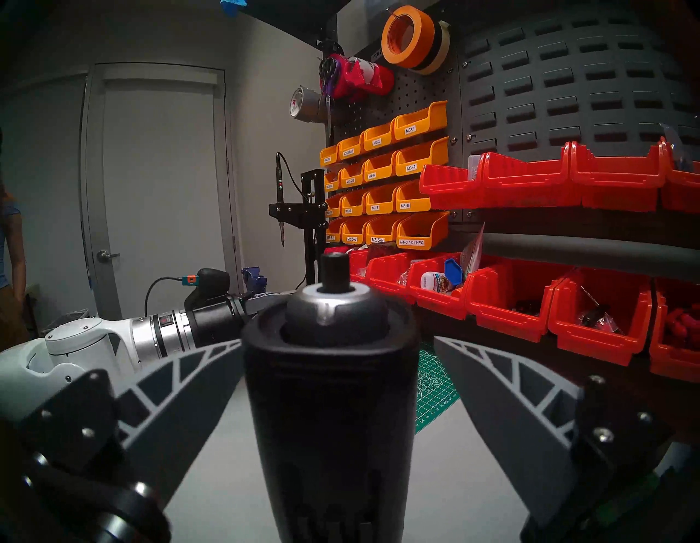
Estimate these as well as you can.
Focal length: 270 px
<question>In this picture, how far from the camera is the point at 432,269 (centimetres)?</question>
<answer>44.9</answer>
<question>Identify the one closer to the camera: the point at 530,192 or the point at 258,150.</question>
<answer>point at 530,192</answer>
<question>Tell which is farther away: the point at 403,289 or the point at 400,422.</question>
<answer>point at 403,289</answer>
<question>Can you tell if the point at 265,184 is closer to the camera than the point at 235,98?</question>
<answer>yes</answer>
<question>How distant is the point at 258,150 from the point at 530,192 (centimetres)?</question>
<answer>169.0</answer>
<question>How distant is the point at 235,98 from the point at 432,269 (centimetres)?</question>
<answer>218.6</answer>
